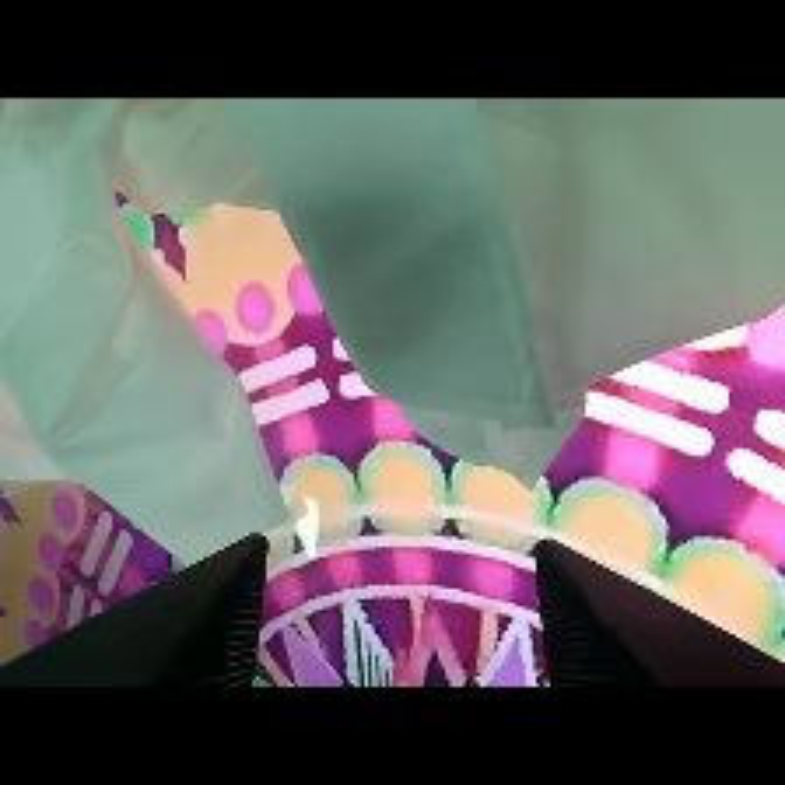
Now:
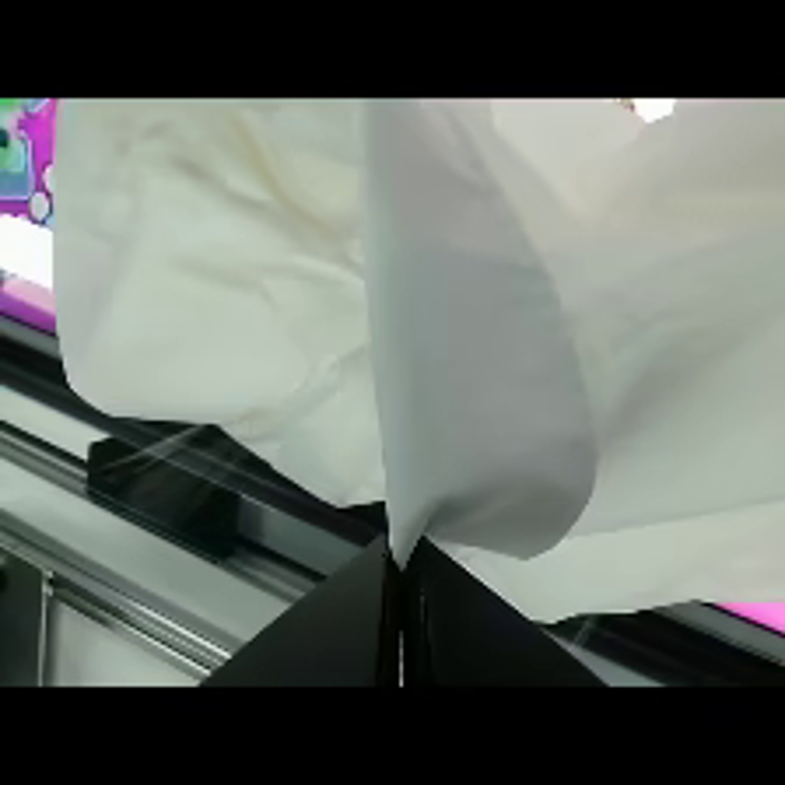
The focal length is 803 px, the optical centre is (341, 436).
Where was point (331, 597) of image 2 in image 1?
on the gripper
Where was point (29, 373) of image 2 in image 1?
out of view
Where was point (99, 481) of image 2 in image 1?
out of view
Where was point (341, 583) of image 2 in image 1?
on the gripper
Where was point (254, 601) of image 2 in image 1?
out of view
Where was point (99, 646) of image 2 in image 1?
out of view
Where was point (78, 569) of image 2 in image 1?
out of view
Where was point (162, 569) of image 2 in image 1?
out of view
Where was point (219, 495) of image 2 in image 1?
out of view
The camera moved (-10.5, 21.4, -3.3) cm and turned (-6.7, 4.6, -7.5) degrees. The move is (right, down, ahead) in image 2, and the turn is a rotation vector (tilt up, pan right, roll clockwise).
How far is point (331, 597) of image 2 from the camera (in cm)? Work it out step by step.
Match in image 1: it moves with the camera, so can't triangulate
Depth ≈ 12.9 cm
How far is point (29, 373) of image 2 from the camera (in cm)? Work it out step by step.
Match in image 1: out of view, so can't triangulate
Depth ≈ 47.9 cm
